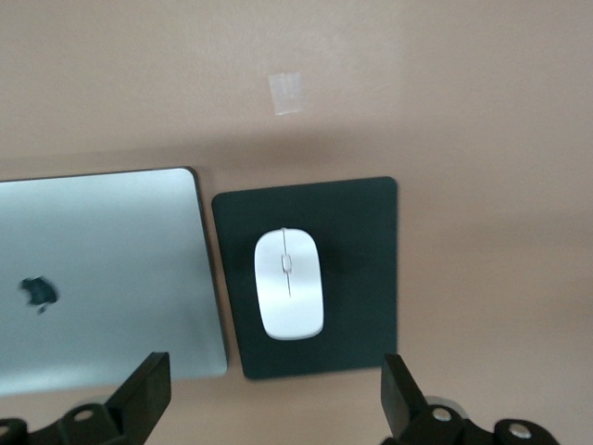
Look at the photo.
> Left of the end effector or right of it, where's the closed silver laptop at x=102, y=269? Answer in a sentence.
To center on the closed silver laptop at x=102, y=269, the arm must translate left.
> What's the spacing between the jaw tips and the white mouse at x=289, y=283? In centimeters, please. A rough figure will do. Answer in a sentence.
Distance from the claw tips to the white mouse at x=289, y=283 is estimated at 16 centimeters.
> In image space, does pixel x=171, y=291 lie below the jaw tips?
No.
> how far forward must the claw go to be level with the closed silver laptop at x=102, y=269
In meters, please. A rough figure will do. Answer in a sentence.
Moving straight along its axis, the tool tip reaches the level of the closed silver laptop at x=102, y=269 after 0.15 meters.
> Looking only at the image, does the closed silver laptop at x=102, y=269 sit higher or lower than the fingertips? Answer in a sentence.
The closed silver laptop at x=102, y=269 is higher in the image.
